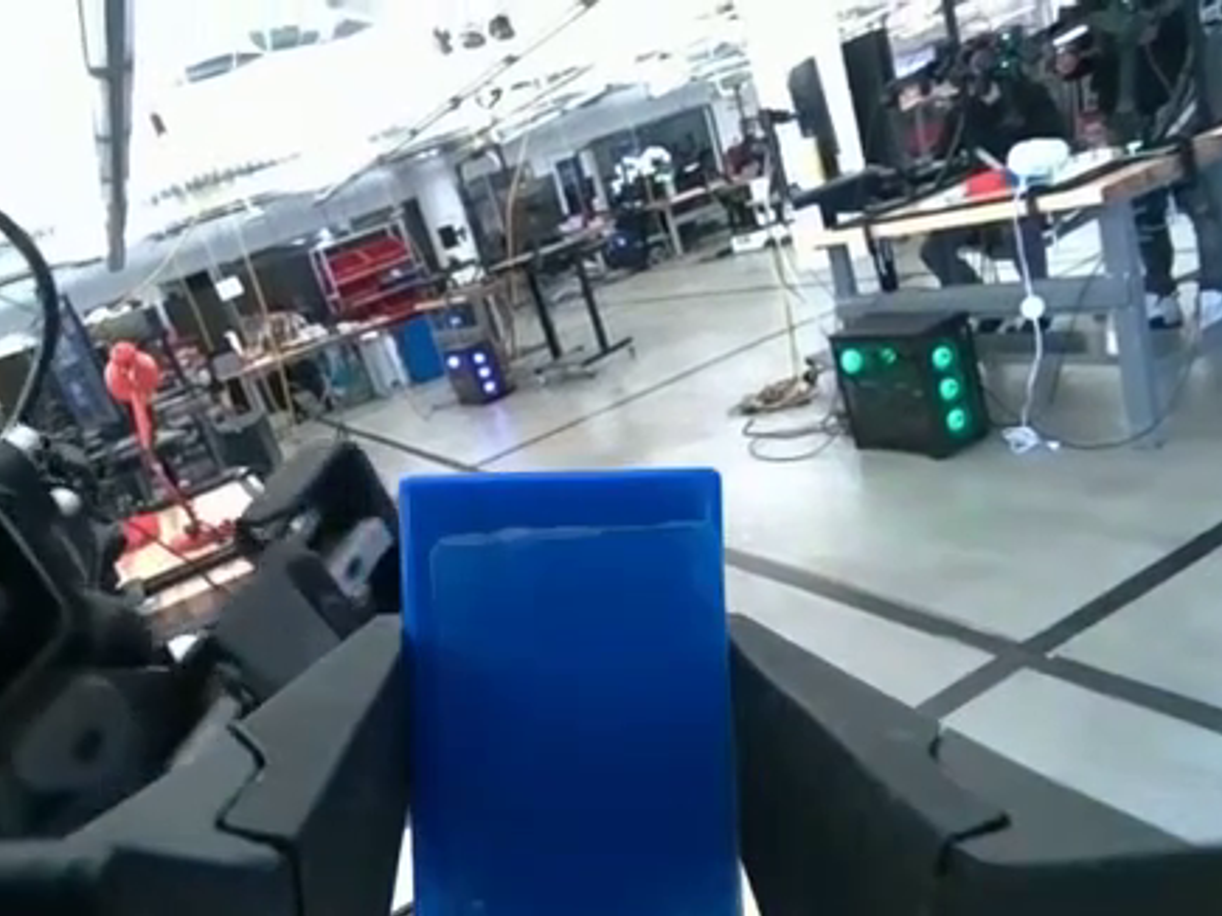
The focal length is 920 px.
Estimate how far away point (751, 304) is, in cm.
583.9
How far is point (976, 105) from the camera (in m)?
3.416
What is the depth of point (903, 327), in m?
3.355
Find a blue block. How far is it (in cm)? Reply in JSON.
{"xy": [566, 715], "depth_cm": 9.4}
